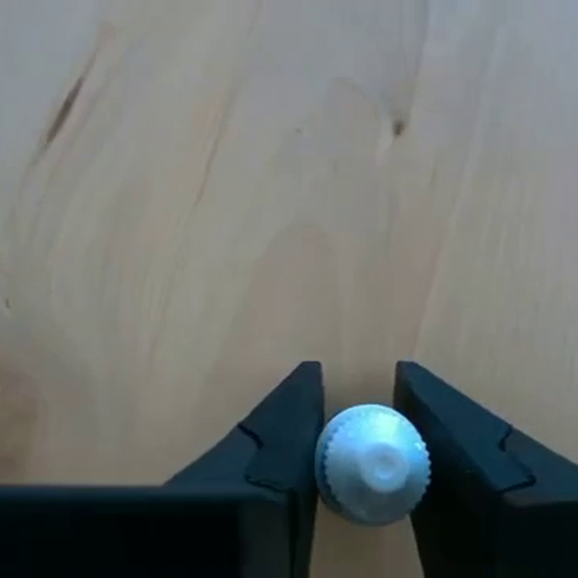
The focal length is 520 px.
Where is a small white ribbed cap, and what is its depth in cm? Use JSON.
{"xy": [374, 463], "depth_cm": 7.6}
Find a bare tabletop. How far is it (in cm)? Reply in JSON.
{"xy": [270, 209], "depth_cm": 12.7}
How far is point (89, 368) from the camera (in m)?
0.12
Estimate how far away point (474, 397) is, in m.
0.11
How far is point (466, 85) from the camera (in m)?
0.14
